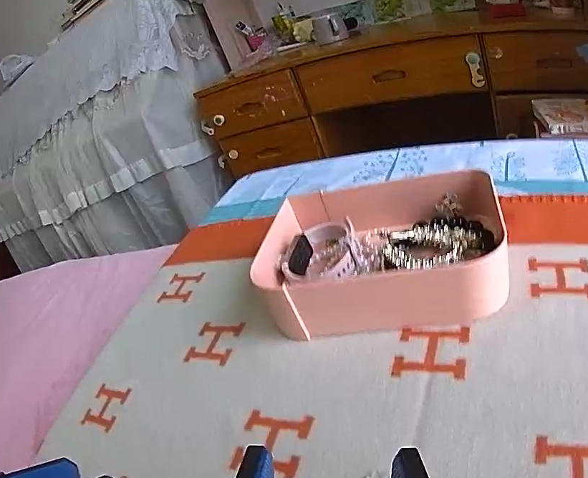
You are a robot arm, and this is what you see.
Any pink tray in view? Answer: Yes.
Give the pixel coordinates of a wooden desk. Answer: [405, 78]
